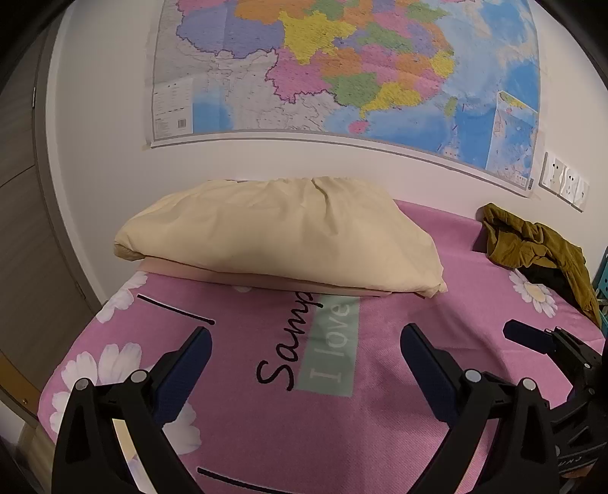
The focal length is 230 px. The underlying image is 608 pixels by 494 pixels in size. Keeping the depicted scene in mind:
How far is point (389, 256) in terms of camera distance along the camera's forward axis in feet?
0.81

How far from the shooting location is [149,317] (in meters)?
0.21

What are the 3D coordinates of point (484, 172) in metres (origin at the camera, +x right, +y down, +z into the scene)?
(0.366, -0.173, 0.351)

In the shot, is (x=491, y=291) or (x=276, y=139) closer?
(x=491, y=291)

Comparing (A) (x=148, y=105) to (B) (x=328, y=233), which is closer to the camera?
(B) (x=328, y=233)

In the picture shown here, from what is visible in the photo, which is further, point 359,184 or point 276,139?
point 276,139

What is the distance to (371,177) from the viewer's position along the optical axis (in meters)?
0.42

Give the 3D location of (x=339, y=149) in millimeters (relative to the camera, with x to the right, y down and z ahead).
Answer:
(64, -202, 407)

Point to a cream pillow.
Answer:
(281, 239)

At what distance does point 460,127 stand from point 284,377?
0.48 metres

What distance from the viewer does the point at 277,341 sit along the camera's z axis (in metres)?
0.21

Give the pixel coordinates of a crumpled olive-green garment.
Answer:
(539, 243)

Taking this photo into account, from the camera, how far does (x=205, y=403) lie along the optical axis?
0.489ft

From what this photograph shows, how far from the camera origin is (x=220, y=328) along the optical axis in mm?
214

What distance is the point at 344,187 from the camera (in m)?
0.33

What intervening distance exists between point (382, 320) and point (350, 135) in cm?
32.9

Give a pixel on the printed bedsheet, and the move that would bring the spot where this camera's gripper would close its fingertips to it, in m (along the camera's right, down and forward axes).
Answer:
(334, 342), offset (0.028, 0.046, 0.081)

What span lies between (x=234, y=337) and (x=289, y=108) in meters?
0.40

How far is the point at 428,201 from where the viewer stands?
420mm

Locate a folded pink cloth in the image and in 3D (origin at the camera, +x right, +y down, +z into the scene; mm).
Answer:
(265, 281), at (-44, 27, 258)

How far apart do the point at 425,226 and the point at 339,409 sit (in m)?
0.39

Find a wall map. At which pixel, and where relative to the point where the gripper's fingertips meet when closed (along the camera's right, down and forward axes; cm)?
[342,68], offset (6.6, -36.8, 18.0)
